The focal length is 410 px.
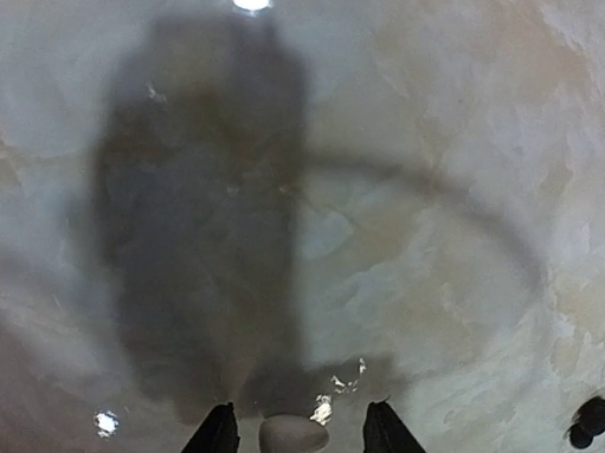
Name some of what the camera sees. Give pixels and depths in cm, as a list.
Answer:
- white earbud [294,440]: 9.9 cm
- black earbud [592,420]: 13.4 cm

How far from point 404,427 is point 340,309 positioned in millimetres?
31

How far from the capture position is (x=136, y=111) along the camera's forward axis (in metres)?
0.068

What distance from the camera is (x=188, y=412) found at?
0.097 m

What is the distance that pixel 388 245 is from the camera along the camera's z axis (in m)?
0.088

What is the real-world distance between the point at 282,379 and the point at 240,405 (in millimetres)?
14

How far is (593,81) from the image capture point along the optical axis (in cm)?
8.2

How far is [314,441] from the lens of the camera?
0.333 feet

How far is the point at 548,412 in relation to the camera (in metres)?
0.133

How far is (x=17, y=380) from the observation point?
0.280ft

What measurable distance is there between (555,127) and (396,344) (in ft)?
0.225

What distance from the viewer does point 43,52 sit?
0.197 ft

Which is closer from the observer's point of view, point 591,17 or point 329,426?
point 591,17

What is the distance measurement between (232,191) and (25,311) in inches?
2.31

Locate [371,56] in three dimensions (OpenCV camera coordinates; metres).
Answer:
(0.013, -0.032, 0.072)

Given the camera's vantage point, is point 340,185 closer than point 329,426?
Yes

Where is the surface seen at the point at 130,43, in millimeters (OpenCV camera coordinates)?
(-31, -33, 63)

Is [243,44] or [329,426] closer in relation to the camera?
[243,44]
